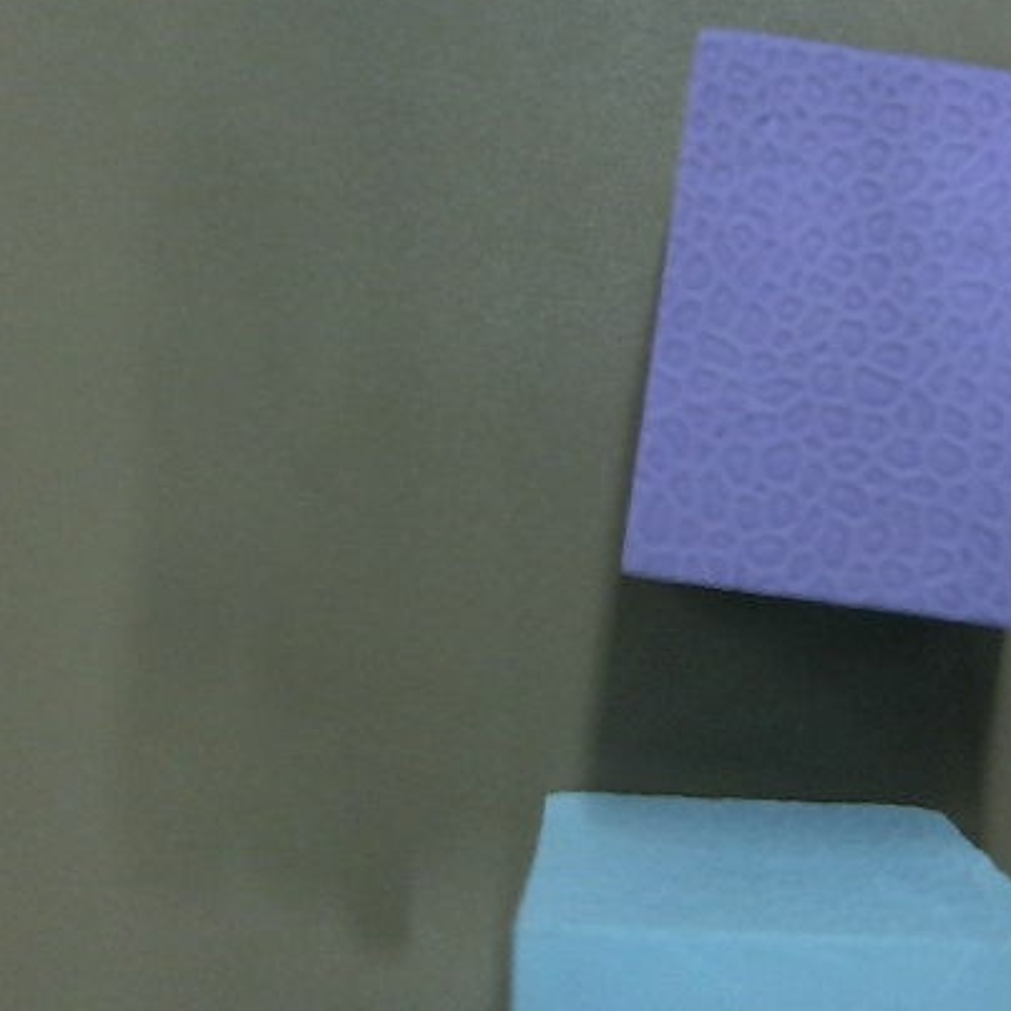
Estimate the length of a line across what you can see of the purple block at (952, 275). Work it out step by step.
Actual size ≈ 6.0 cm
Edge pixels: (905, 613), (981, 67)
Size in the image = √((981 - 905)² + (613 - 67)²) = 551 px
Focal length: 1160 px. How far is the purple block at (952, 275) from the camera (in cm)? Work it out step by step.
Depth = focal length · actual size / size in the image = 1160 · 6.0 / 551 = 12.6 cm
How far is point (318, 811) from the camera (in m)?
0.18
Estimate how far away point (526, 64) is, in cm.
19.0
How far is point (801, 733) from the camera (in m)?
0.18
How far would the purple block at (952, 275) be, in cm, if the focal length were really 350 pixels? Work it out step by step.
Depth = focal length · actual size / size in the image = 350 · 6.0 / 551 = 3.8 cm
